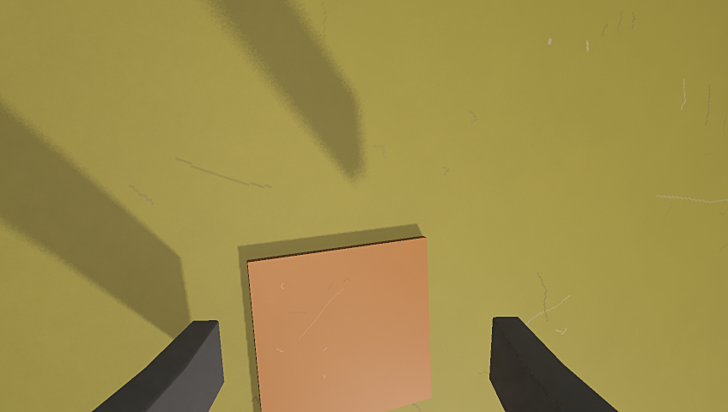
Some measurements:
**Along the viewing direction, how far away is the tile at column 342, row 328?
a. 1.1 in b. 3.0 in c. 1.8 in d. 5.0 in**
d.

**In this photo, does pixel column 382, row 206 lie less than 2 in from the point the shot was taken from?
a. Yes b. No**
b.

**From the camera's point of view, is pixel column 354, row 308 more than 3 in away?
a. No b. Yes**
b.

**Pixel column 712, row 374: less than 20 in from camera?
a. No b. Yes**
b.

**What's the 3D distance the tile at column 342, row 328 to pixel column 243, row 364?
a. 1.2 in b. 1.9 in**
a.

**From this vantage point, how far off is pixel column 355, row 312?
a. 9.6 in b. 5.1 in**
b.

